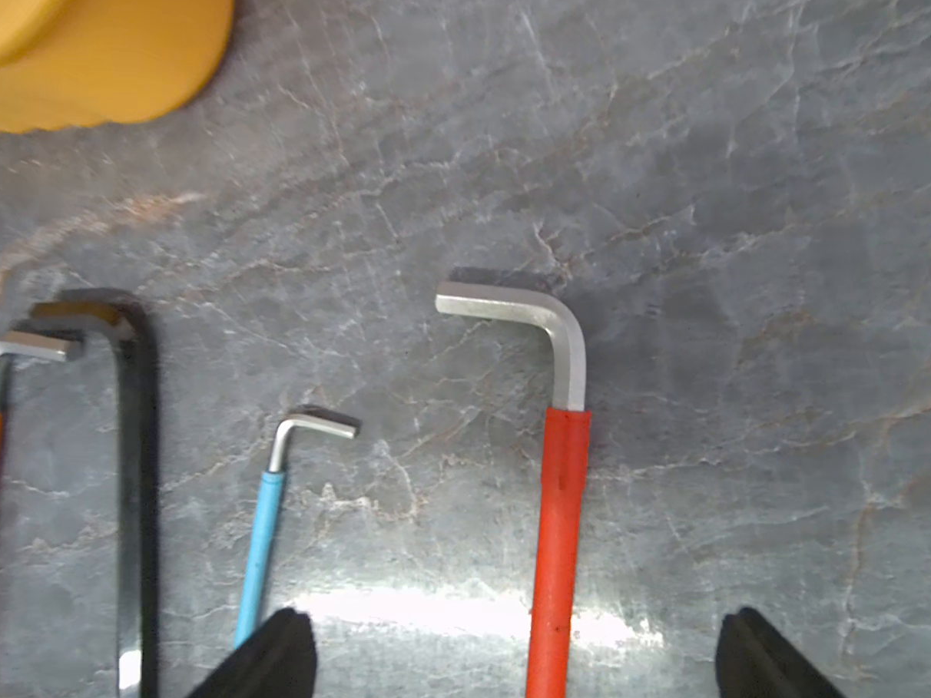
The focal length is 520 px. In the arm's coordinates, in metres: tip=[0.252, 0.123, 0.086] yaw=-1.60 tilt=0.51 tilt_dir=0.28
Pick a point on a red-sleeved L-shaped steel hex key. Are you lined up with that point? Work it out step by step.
Red-sleeved L-shaped steel hex key: pixel (554, 577)
Spot straight below the gripper: (544, 531)
Error right in the image ~ 0.002 m
Error up in the image ~ -0.014 m
Image right, in the arm's axes = (cos(yaw), sin(yaw)) = (cos(-1.60), sin(-1.60)) = (-0.029, -1.000)
Image up, in the arm's axes = (-sin(yaw), cos(yaw)) = (1.000, -0.029)
Move = error right * image right + error up * image up = 0.002 * (-0.029, -1.000) + (-0.014) * (1.000, -0.029) = (-0.014, -0.002) m
Target = tip + move = (0.252, 0.123) + (-0.014, -0.002) = (0.238, 0.121) m
Distance to move = sqrt((-0.014)**2 + (-0.002)**2) = 0.014 m
Lined up (within 0.02 m)? 0.014 < 0.02, so yes
